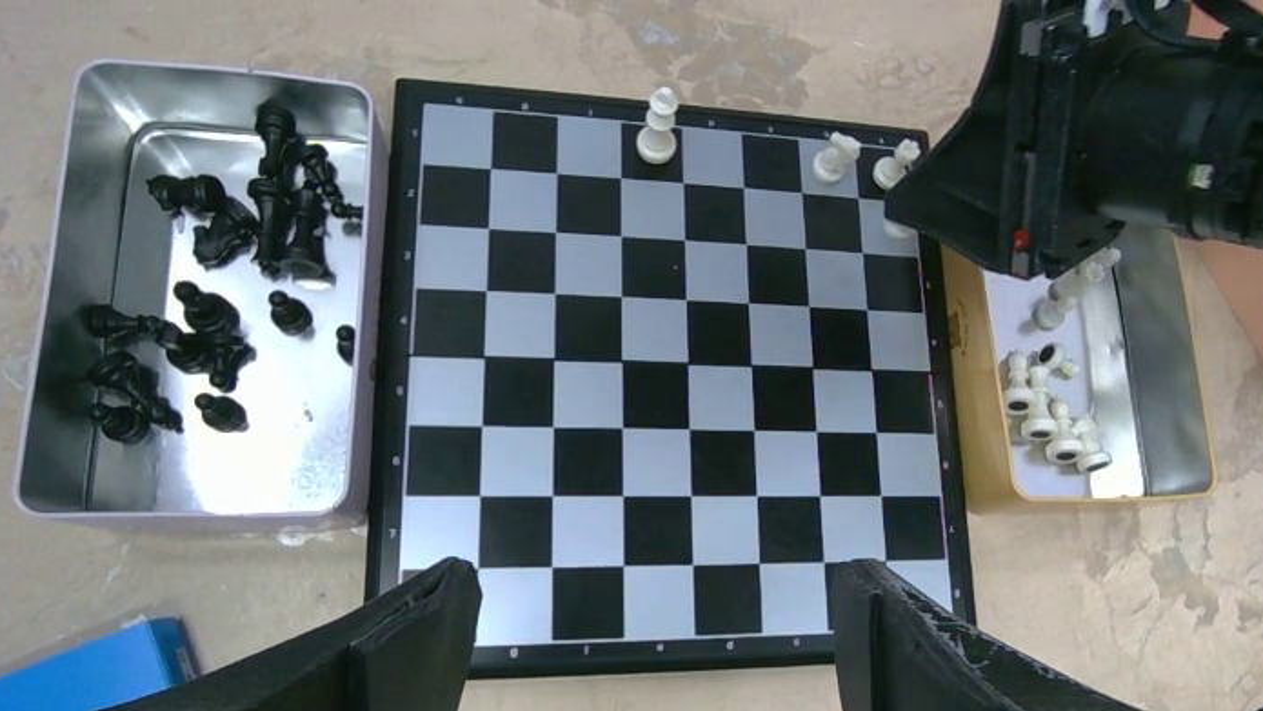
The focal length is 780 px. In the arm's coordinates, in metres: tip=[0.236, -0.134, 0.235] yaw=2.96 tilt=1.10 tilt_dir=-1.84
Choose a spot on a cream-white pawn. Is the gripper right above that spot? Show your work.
Cream-white pawn: at (1065, 446)
Where the gripper would land: (597, 618)
Offset right in the image ≈ 0.239 m
Offset up in the image ≈ 0.091 m
Image right, in the arm's axes = (cos(yaw), sin(yaw)) = (cos(2.96), sin(2.96)) = (-0.984, 0.181)
Image up, in the arm's axes = (-sin(yaw), cos(yaw)) = (-0.181, -0.984)
Move = offset right * image right + offset up * image up = 0.239 * (-0.984, 0.181) + 0.091 * (-0.181, -0.984) = (-0.252, -0.046) m
Target = tip + move = (0.236, -0.134) + (-0.252, -0.046) = (-0.016, -0.180) m
Distance to move = sqrt((-0.252)^2 + (-0.046)^2) = 0.256 m
Lined up (within 0.02 m)? 0.256 >= 0.02, so no
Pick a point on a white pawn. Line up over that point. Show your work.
White pawn: at (653, 140)
Where the gripper would land: (597, 618)
Offset right in the image ≈ 0.016 m
Offset up in the image ≈ 0.230 m
Image right, in the arm's axes = (cos(yaw), sin(yaw)) = (cos(2.96), sin(2.96)) = (-0.984, 0.181)
Image up, in the arm's axes = (-sin(yaw), cos(yaw)) = (-0.181, -0.984)
Move = offset right * image right + offset up * image up = 0.016 * (-0.984, 0.181) + 0.230 * (-0.181, -0.984) = (-0.057, -0.223) m
Target = tip + move = (0.236, -0.134) + (-0.057, -0.223) = (0.179, -0.357) m
Distance to move = sqrt((-0.057)^2 + (-0.223)^2) = 0.230 m
Already lined up (within 0.02 m)? 0.230 >= 0.02, so no
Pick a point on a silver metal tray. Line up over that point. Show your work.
Silver metal tray: at (162, 119)
Where the gripper would land: (597, 618)
Offset right in the image ≈ -0.209 m
Offset up in the image ≈ 0.220 m
Image right, in the arm's axes = (cos(yaw), sin(yaw)) = (cos(2.96), sin(2.96)) = (-0.984, 0.181)
Image up, in the arm's axes = (-sin(yaw), cos(yaw)) = (-0.181, -0.984)
Move = offset right * image right + offset up * image up = -0.209 * (-0.984, 0.181) + 0.220 * (-0.181, -0.984) = (0.166, -0.254) m
Target = tip + move = (0.236, -0.134) + (0.166, -0.254) = (0.402, -0.388) m
Distance to move = sqrt(0.166^2 + (-0.254)^2) = 0.303 m
Already lined up (within 0.02 m)? 0.303 >= 0.02, so no
